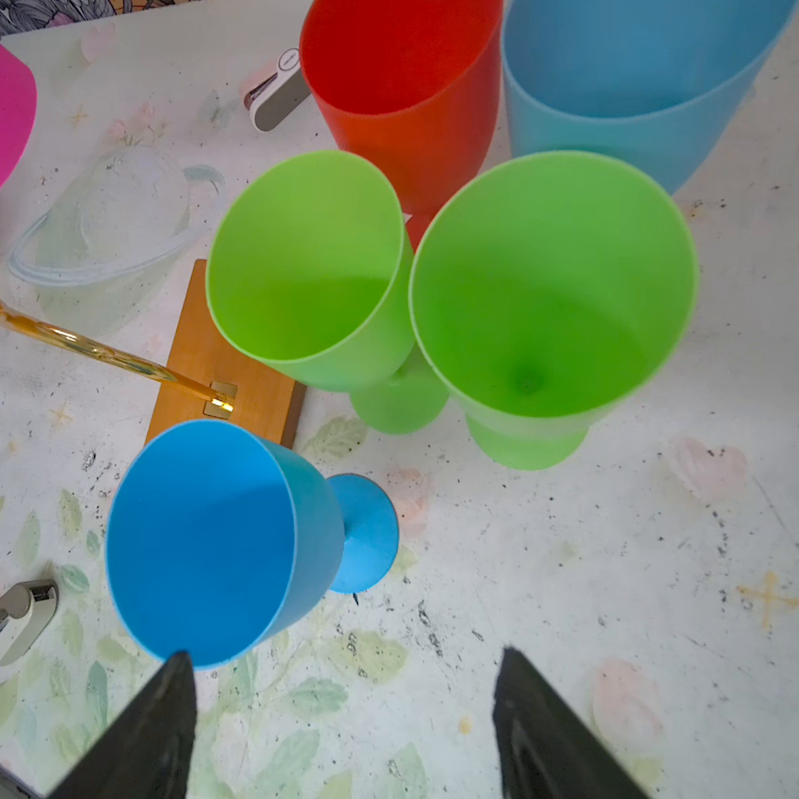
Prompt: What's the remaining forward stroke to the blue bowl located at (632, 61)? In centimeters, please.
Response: 17.7

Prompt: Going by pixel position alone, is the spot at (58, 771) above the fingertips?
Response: no

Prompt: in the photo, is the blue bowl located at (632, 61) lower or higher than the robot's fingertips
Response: higher

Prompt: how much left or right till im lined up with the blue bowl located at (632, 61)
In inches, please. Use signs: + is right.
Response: +5.0

